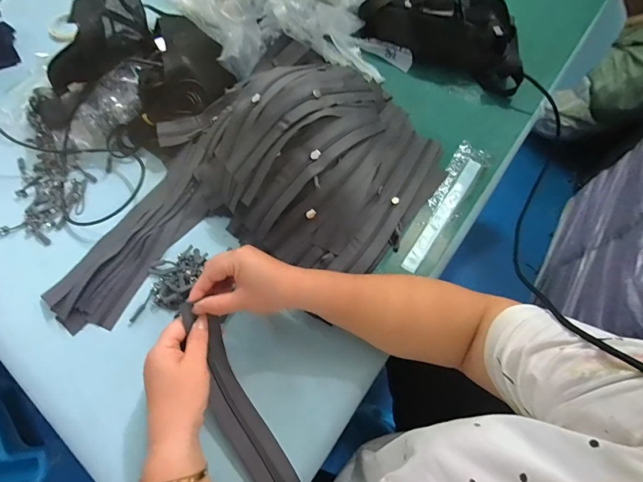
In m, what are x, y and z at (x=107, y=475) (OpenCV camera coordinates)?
(-0.226, 0.246, 0.359)

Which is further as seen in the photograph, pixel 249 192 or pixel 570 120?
pixel 570 120

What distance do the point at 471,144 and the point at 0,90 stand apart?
799mm

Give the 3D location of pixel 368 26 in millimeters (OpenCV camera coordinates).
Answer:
(87, -406, 631)

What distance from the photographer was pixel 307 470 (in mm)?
370

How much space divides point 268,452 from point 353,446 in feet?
2.17

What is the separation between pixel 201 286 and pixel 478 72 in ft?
1.91

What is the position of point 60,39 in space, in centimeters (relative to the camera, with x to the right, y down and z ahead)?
(-55.9, -43.1, 68.9)

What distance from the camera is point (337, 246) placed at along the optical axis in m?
0.44

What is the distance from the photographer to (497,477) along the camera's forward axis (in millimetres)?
234

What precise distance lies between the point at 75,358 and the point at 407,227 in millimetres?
453

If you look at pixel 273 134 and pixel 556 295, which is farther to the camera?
pixel 556 295

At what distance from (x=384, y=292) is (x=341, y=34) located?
20.73 inches

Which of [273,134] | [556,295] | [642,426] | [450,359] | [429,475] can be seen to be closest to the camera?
[642,426]

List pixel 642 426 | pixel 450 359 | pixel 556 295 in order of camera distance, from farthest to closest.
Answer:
pixel 556 295, pixel 450 359, pixel 642 426

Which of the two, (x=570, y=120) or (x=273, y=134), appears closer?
(x=273, y=134)

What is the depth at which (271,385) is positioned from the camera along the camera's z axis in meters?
0.40

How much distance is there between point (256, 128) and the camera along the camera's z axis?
0.43m

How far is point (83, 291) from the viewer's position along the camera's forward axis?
437 millimetres

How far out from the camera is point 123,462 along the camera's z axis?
365 mm

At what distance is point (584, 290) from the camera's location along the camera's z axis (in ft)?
3.13

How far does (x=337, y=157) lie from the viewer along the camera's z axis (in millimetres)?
430

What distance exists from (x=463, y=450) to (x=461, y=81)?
0.57 meters
